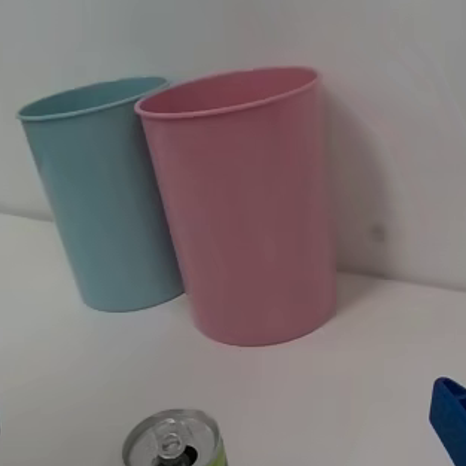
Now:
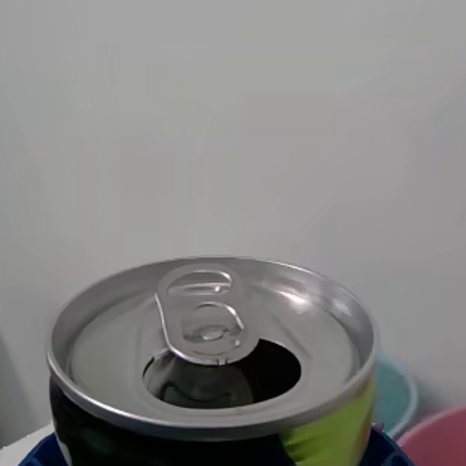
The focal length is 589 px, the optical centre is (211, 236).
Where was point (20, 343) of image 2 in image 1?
out of view
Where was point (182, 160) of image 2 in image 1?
out of view
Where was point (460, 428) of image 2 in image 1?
[193, 89]
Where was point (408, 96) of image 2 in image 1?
out of view
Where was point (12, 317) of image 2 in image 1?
out of view
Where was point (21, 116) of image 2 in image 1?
out of view
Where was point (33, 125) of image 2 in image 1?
out of view
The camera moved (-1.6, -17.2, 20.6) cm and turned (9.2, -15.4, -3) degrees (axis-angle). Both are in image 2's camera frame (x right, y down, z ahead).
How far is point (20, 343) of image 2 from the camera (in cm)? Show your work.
In image 1: out of view, so can't triangulate
Depth: about 133.6 cm
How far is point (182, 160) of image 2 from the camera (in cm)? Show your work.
In image 1: out of view, so can't triangulate
Depth: about 63.7 cm
